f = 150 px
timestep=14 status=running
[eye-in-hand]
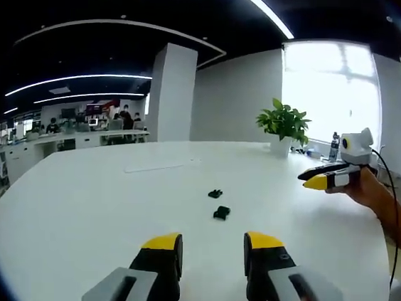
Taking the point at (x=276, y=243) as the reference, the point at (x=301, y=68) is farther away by 1697 millimetres.
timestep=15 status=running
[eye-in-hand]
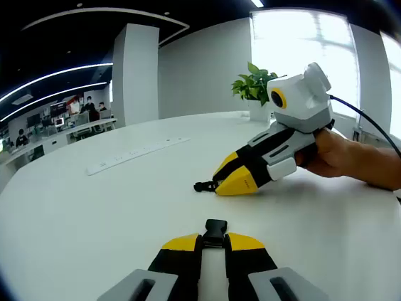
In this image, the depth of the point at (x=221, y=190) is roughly 175 millimetres.
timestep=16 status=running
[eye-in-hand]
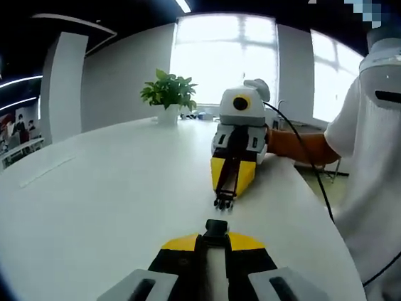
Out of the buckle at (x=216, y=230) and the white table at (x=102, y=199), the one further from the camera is the white table.
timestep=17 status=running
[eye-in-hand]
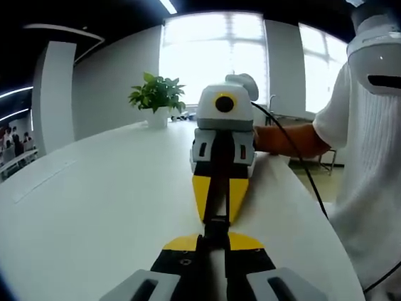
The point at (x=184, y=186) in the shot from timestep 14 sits 318 millimetres from the camera.
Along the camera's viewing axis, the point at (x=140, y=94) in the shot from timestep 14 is 4690 millimetres out.
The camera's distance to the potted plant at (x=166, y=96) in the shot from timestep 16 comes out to 828 millimetres.
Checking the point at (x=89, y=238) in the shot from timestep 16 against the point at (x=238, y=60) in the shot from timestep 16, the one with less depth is the point at (x=89, y=238) in the shot from timestep 16.
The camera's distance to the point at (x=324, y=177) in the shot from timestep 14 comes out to 207 millimetres.
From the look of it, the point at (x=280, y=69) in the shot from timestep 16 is 1743 millimetres from the camera.
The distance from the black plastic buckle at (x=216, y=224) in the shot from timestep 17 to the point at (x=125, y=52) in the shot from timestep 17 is 2960 millimetres.
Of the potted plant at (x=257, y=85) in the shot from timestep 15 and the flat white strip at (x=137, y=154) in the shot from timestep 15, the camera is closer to the flat white strip.
